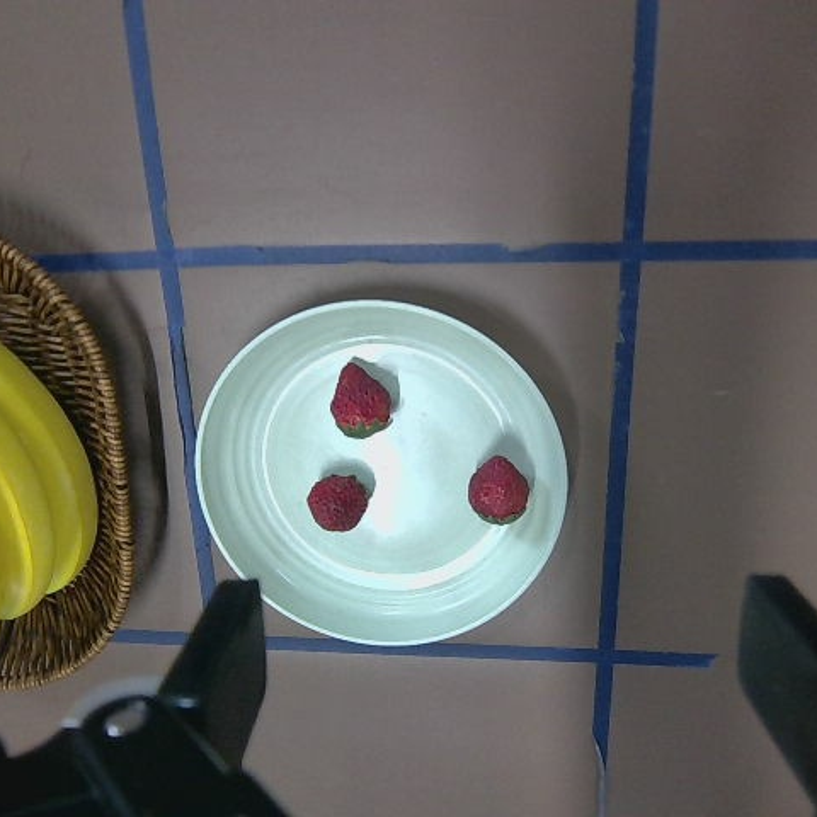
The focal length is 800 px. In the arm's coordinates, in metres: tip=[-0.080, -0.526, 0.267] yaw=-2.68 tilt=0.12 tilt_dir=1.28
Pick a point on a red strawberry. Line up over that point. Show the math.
Red strawberry: at (499, 489)
Going straight down, the gripper lands at: (518, 332)
Gap right in the picture: about -0.008 m
Gap up in the picture: about -0.075 m
Picture right, in the arm's axes = (cos(yaw), sin(yaw)) = (cos(-2.68), sin(-2.68)) = (-0.895, -0.445)
Picture up, in the arm's axes = (-sin(yaw), cos(yaw)) = (0.445, -0.895)
Move = gap right * picture right + gap up * picture up = -0.008 * (-0.895, -0.445) + (-0.075) * (0.445, -0.895) = (-0.026, 0.071) m
New position = tip + move = (-0.080, -0.526) + (-0.026, 0.071) = (-0.106, -0.455) m
Distance to move = sqrt((-0.026)^2 + 0.071^2) = 0.076 m
Lined up before the move (within 0.02 m)? 0.076 >= 0.02, so no
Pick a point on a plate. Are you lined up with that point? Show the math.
Plate: at (422, 571)
Going straight down, the gripper lands at: (518, 332)
Gap right in the picture: about -0.052 m
Gap up in the picture: about -0.136 m
Picture right, in the arm's axes = (cos(yaw), sin(yaw)) = (cos(-2.68), sin(-2.68)) = (-0.895, -0.445)
Picture up, in the arm's axes = (-sin(yaw), cos(yaw)) = (0.445, -0.895)
Move = gap right * picture right + gap up * picture up = -0.052 * (-0.895, -0.445) + (-0.136) * (0.445, -0.895) = (-0.014, 0.145) m
New position = tip + move = (-0.080, -0.526) + (-0.014, 0.145) = (-0.094, -0.381) m
Distance to move = sqrt((-0.014)^2 + 0.145^2) = 0.146 m
Lined up (within 0.02 m)? 0.146 >= 0.02, so no
